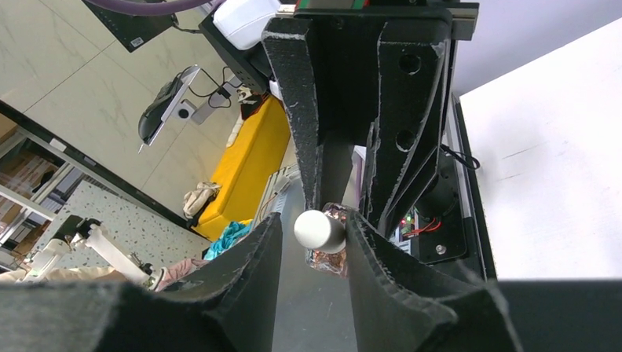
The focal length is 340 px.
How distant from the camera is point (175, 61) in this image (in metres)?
2.893

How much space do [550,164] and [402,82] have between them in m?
0.436

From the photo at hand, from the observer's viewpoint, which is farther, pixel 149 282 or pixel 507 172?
pixel 149 282

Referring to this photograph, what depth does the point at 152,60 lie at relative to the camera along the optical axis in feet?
8.961

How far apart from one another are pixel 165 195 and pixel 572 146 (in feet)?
8.208

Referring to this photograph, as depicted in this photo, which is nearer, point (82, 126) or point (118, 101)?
point (82, 126)

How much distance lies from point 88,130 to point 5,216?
0.685 meters

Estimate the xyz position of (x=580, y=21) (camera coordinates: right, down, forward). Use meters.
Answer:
(0.466, -0.267, 0.572)

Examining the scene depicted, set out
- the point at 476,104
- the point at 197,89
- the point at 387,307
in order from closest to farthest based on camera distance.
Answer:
the point at 387,307
the point at 476,104
the point at 197,89

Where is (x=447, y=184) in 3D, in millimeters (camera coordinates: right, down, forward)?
(217, 13, 534)

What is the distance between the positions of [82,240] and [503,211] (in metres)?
0.958

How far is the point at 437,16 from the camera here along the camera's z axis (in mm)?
114

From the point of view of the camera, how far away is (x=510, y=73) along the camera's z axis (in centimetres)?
61.6

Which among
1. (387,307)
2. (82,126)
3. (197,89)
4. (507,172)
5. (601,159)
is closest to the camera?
(387,307)

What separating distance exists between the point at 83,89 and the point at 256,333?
2744mm

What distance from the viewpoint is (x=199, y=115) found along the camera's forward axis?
0.820 meters

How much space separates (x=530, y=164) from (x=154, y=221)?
2.448 metres

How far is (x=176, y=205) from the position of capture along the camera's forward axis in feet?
8.339

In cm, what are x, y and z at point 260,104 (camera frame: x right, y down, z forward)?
(-49.2, -69.2, 330.7)

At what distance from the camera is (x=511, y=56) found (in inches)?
25.15

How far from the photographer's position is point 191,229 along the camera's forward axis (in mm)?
2548

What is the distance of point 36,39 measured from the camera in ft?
7.020

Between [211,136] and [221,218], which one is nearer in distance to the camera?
[221,218]
